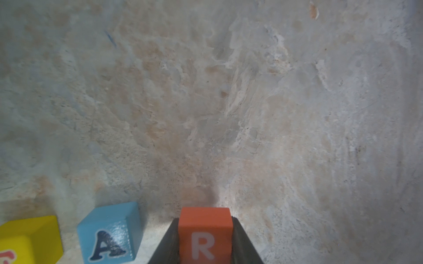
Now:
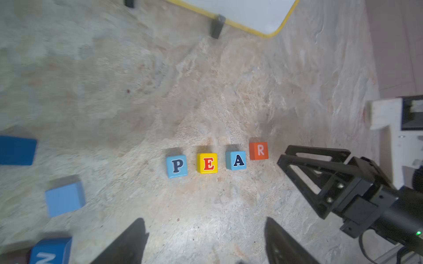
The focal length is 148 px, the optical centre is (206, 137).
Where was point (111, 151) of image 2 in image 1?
out of view
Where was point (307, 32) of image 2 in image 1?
out of view
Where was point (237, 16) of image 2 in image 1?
out of view
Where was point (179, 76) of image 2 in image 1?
out of view
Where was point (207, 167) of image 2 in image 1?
out of view
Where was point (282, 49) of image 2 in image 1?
out of view
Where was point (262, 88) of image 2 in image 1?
[208, 13]
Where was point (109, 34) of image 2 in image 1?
out of view
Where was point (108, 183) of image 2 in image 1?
out of view
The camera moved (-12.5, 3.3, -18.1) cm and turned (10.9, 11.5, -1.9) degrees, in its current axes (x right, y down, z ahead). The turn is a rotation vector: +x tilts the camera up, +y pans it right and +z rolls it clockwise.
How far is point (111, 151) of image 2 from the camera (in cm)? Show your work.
Match in image 1: out of view, so can't triangulate
Depth by eye: about 19.7 cm
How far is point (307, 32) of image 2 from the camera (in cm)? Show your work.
Match in image 1: out of view, so can't triangulate
Depth by eye: about 33.6 cm
